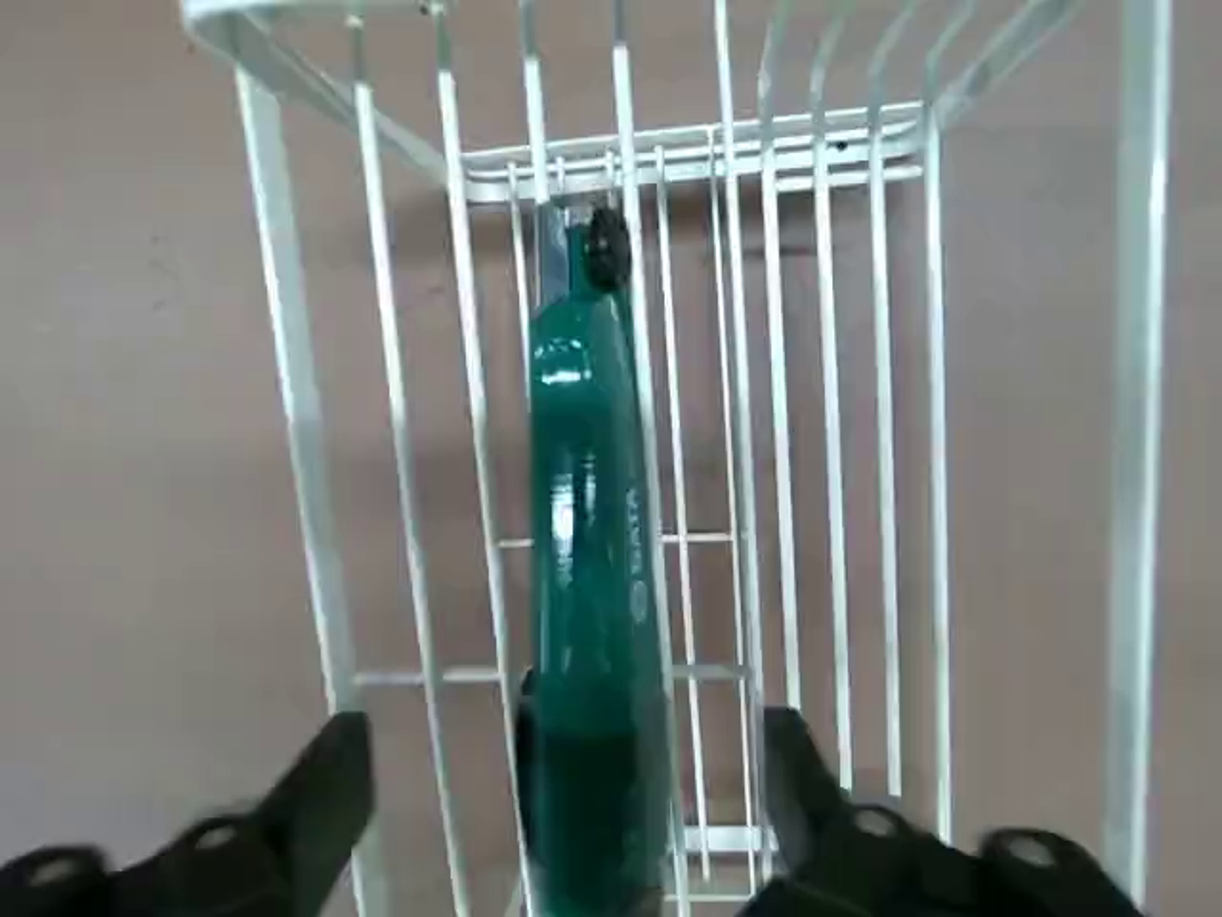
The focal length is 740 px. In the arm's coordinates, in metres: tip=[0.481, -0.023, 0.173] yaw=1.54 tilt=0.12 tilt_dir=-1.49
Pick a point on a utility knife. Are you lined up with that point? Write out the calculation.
Utility knife: at (583, 572)
Spot straight below the gripper: (572, 720)
Offset right in the picture ~ 0.004 m
Offset up in the picture ~ 0.035 m
Picture right, in the arm's axes = (cos(yaw), sin(yaw)) = (cos(1.54), sin(1.54)) = (0.031, 1.000)
Picture up, in the arm's axes = (-sin(yaw), cos(yaw)) = (-1.000, 0.031)
Move = offset right * picture right + offset up * picture up = 0.004 * (0.031, 1.000) + 0.035 * (-1.000, 0.031) = (-0.035, 0.005) m
Target = tip + move = (0.481, -0.023) + (-0.035, 0.005) = (0.446, -0.018) m
Distance to move = sqrt((-0.035)**2 + 0.005**2) = 0.035 m
Lined up (within 0.02 m)? 0.035 >= 0.02, so no
